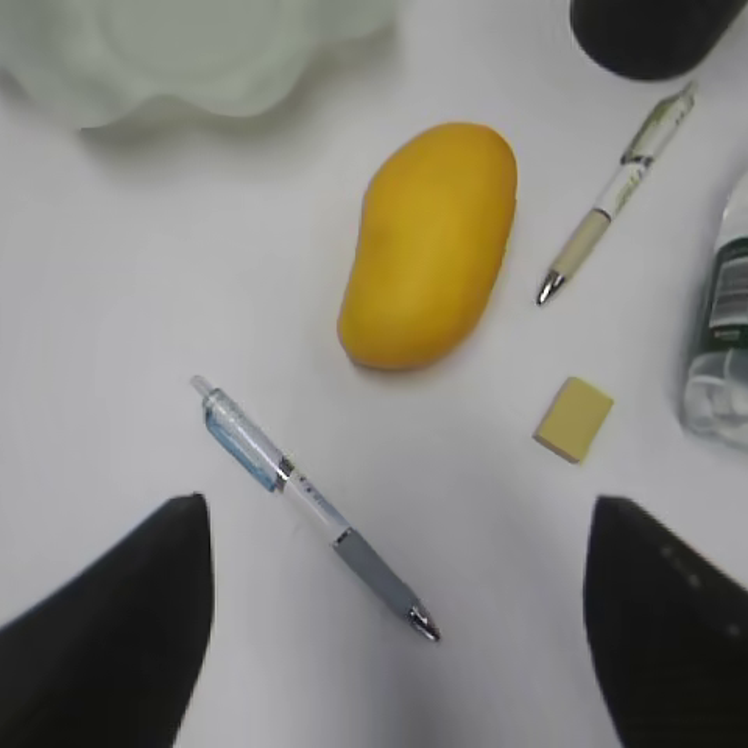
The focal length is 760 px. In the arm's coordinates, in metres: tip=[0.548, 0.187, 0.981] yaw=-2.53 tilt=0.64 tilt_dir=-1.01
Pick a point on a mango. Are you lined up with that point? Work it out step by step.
Mango: pixel (430, 242)
Going straight down, the gripper lands at: (369, 562)
Error right in the image ≈ 0.021 m
Error up in the image ≈ 0.123 m
Image right, in the arm's axes = (cos(yaw), sin(yaw)) = (cos(-2.53), sin(-2.53)) = (-0.819, -0.574)
Image up, in the arm's axes = (-sin(yaw), cos(yaw)) = (0.574, -0.819)
Move = error right × image right + error up × image up = 0.021 × (-0.819, -0.574) + 0.123 × (0.574, -0.819) = (0.053, -0.113) m
Goal = tip + move = (0.548, 0.187) + (0.053, -0.113) = (0.601, 0.074) m
Length of the move = √(0.053² + (-0.113)²) = 0.125 m
Lined up (within 0.02 m)? 0.125 ≥ 0.02, so no
